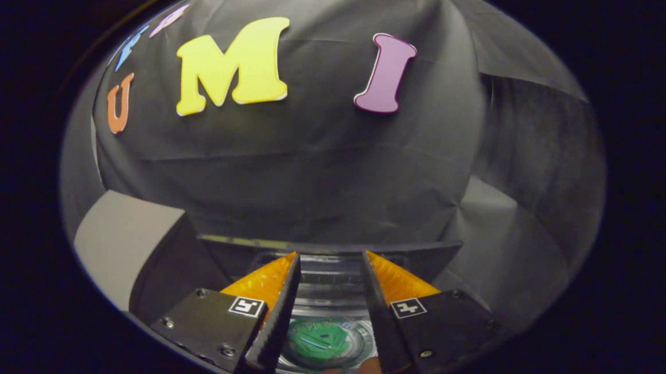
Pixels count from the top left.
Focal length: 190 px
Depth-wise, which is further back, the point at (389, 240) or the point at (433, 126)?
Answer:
point at (389, 240)
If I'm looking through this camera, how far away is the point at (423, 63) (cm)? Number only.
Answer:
35.2
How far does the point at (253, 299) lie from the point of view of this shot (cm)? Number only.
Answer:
7.5
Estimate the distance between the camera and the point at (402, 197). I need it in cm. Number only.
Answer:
59.5
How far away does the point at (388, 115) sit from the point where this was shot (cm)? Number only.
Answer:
46.9
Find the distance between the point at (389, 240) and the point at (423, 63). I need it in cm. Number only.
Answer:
74.0
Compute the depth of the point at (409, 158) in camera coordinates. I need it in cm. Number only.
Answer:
52.6
